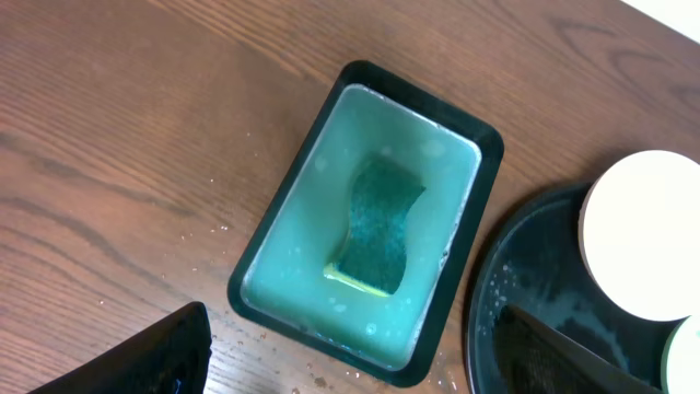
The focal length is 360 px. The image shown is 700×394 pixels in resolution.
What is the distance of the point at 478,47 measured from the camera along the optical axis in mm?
438

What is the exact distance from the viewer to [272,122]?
0.366m

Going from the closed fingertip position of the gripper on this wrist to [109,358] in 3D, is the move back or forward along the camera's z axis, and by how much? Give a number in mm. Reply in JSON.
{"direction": "back", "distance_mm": 32}

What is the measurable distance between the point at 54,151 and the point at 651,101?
0.698 m

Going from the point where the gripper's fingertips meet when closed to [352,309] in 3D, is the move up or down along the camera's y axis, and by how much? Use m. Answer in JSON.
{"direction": "down", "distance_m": 0.072}

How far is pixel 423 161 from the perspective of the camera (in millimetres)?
382

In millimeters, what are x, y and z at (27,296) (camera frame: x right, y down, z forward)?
(-270, 82, 292)

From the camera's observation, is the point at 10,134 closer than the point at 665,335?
Yes

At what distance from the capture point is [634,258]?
0.396 m

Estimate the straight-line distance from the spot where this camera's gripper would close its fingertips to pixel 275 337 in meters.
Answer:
0.256

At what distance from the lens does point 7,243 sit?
0.297 metres

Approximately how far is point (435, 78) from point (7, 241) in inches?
17.51

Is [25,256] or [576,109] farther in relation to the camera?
[576,109]

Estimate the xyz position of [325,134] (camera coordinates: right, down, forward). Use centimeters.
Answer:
(-2.9, -6.5, 36.8)

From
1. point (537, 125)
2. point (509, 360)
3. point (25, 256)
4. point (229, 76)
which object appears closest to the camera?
point (509, 360)

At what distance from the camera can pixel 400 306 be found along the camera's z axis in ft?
1.127

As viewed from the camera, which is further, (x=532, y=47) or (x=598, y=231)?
(x=532, y=47)

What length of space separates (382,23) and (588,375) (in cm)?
43.0

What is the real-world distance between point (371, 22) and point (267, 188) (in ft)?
0.767

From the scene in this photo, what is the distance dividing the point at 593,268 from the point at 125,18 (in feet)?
1.838

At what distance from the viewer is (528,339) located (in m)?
0.078

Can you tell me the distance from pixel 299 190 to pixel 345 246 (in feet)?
0.234

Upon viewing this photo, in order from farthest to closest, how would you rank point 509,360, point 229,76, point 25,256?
point 229,76 → point 25,256 → point 509,360

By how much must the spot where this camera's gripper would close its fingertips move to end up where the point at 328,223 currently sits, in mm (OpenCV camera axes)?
(-23, -8, 254)

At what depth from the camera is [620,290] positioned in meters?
0.388

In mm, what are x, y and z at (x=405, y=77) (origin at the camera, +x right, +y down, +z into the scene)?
(60, -139, 409)

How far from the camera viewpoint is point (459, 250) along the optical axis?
360 millimetres
